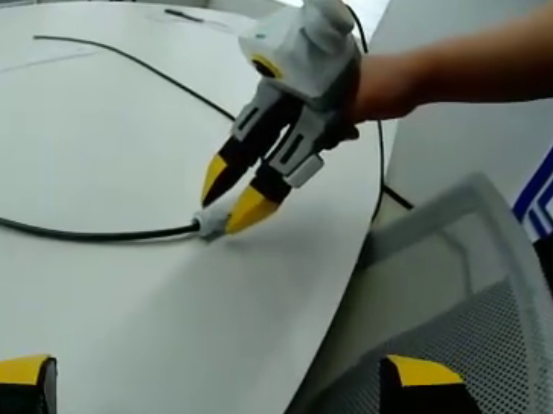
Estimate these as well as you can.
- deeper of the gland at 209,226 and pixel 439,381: The gland at 209,226.
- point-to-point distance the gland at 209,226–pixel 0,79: 41 cm.
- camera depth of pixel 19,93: 32 cm.
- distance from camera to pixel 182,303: 22 cm.
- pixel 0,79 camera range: 32 cm.
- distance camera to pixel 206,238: 28 cm.
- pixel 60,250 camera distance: 20 cm.
